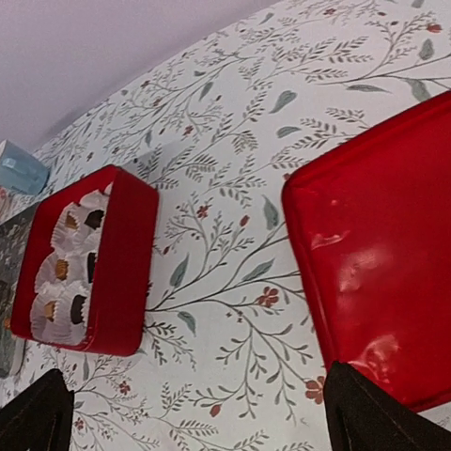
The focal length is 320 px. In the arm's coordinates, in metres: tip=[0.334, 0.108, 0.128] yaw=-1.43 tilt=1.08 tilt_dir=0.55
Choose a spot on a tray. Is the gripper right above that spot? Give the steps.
Tray: at (390, 213)
Going straight down, the gripper lands at: (312, 378)
Offset right in the picture ≈ 0.072 m
Offset up in the picture ≈ 0.095 m
Picture right, in the arm's axes = (cos(yaw), sin(yaw)) = (cos(-1.43), sin(-1.43)) = (0.140, -0.990)
Picture up, in the arm's axes = (-sin(yaw), cos(yaw)) = (0.990, 0.140)
Move = offset right × picture right + offset up × picture up = 0.072 × (0.140, -0.990) + 0.095 × (0.990, 0.140) = (0.104, -0.058) m
Target = tip + move = (0.334, 0.108) + (0.104, -0.058) = (0.438, 0.050) m
Length of the move = √(0.104² + (-0.058)²) = 0.119 m
Lined up (within 0.02 m)? 0.119 ≥ 0.02, so no
